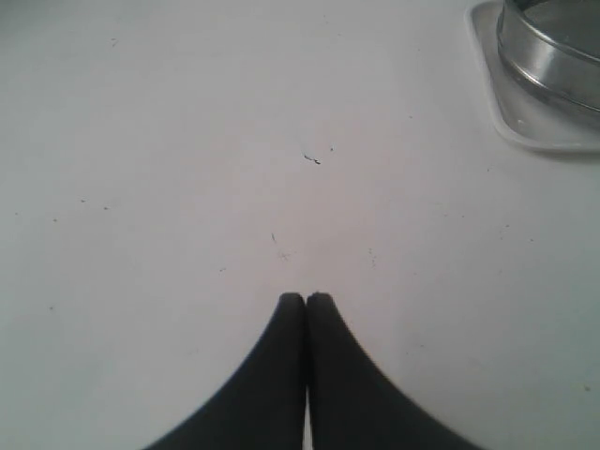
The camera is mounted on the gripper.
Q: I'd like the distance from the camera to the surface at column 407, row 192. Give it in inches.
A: 11.2
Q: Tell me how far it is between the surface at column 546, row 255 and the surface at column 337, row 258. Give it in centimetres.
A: 11.1
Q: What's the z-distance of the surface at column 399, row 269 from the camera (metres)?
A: 0.248
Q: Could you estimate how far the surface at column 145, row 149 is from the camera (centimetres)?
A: 33.3
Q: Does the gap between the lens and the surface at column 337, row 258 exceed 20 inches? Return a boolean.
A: False
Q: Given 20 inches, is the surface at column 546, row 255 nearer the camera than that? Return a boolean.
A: True
